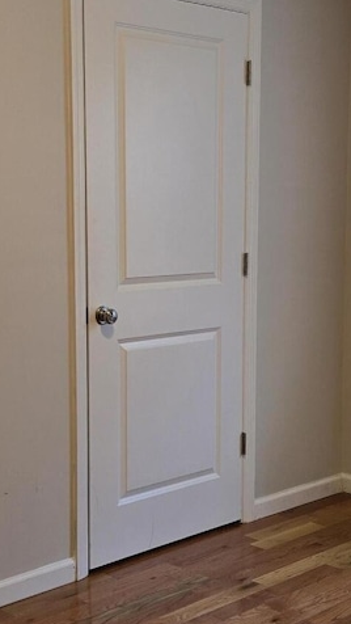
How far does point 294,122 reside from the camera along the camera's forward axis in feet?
13.4

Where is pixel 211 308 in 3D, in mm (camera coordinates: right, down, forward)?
(142, -11, 3803)

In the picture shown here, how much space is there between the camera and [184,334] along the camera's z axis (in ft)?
12.2

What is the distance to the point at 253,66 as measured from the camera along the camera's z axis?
3.87 m

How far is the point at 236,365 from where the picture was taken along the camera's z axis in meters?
3.94

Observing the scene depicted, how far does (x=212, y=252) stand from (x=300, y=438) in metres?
1.03

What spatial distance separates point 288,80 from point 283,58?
9cm

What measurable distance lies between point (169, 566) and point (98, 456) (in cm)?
51

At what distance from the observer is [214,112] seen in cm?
373

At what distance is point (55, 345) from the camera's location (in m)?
3.28

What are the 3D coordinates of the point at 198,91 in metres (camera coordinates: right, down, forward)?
(0.09, -0.83, 3.66)

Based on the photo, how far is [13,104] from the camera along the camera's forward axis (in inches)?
122

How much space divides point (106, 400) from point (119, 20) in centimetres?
132

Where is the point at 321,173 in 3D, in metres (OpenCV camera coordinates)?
(0.64, -0.60, 4.26)

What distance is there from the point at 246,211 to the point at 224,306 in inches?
15.6

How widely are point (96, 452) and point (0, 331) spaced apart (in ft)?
2.00

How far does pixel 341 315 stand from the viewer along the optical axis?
4.44 m

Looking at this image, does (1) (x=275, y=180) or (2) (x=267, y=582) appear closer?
(2) (x=267, y=582)

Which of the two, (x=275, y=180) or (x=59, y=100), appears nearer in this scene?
(x=59, y=100)

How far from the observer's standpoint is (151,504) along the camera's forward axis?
12.0ft

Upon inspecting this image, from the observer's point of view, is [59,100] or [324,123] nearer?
[59,100]
